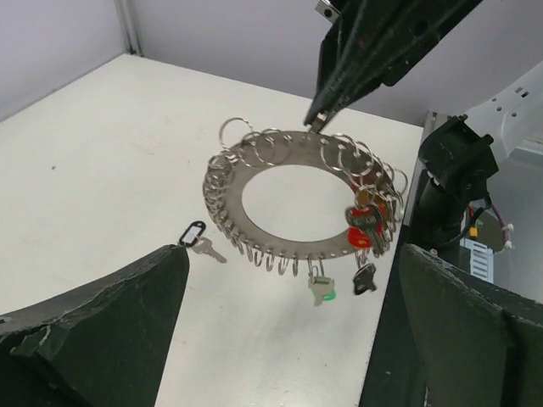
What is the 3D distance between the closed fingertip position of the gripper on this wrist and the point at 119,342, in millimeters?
73

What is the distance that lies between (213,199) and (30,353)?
182 mm

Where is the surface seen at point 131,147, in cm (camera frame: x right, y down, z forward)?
(-22.4, -8.9, 60.7)

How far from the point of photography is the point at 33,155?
0.583 metres

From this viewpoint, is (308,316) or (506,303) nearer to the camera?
(506,303)

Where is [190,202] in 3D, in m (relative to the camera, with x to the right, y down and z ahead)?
(-0.113, -0.002, 0.526)

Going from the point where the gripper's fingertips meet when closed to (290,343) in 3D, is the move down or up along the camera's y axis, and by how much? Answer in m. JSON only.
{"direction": "down", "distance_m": 0.128}

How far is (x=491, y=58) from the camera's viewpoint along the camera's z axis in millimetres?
647

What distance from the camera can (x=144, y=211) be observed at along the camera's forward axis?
1.677 feet

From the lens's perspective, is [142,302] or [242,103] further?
[242,103]

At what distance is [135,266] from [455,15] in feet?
0.750

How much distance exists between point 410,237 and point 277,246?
0.306m

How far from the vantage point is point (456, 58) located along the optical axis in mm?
676

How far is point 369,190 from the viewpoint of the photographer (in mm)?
219

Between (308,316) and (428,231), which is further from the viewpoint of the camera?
(428,231)

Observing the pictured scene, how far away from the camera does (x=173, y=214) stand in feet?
1.664

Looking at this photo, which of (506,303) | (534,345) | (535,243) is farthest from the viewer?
(535,243)

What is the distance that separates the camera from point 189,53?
0.915 m

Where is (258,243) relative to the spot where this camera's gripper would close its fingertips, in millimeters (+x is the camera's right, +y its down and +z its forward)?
(-17, 8, 109)

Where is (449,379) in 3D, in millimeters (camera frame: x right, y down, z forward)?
(49, 48, 97)

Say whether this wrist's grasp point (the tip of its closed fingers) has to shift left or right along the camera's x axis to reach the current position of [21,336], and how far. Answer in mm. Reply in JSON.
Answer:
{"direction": "left", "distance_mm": 50}

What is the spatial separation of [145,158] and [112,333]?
53.2cm

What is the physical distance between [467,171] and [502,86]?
1.197 feet

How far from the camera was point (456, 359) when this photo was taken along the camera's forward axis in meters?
0.093

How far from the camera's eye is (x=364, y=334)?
0.395m

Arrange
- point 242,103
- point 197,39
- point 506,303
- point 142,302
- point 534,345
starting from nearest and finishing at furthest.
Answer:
1. point 534,345
2. point 506,303
3. point 142,302
4. point 242,103
5. point 197,39

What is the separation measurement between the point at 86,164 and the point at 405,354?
0.512 metres
